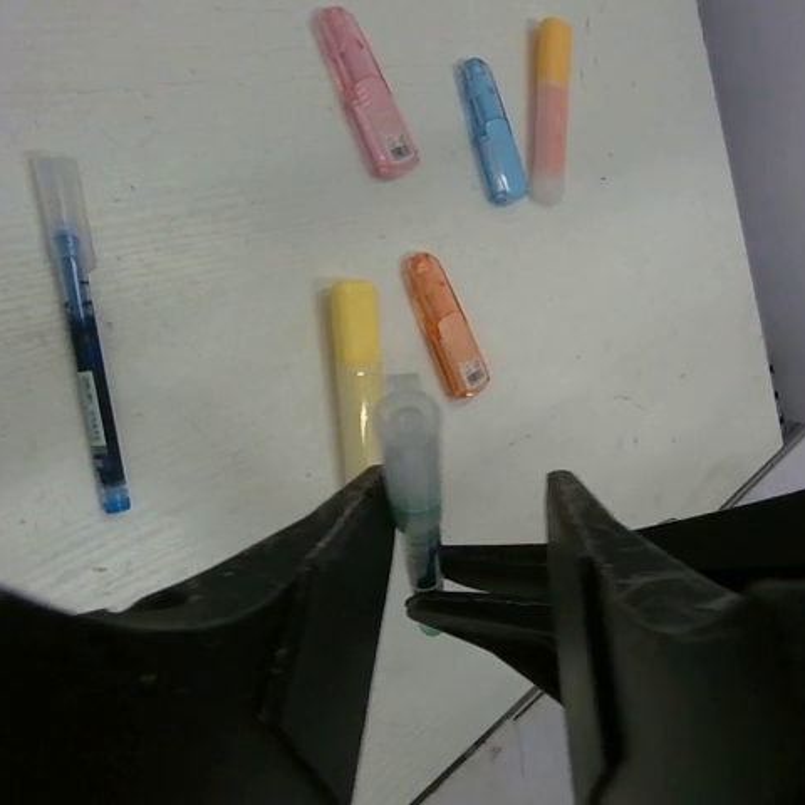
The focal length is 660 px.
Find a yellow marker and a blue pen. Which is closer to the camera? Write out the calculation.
Yellow marker: pixel (356, 311), depth ≈ 32.6 cm
Blue pen: pixel (57, 180), depth ≈ 25.6 cm
Comparison: 25.6 < 32.6
Closer to the camera: blue pen
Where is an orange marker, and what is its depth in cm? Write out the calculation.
Pixel: (448, 336)
Endpoints: (413, 255), (473, 395)
Apparent span = √((473 - 413)² + (395 - 255)²) = 152 px
Physical span ≈ 8.5 cm
Distance from the camera = focal length · physical span / apparent span = 660 · 8.5 / 152 = 36.9 cm
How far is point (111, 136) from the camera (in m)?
0.268
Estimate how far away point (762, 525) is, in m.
0.163
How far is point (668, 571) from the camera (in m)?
0.087
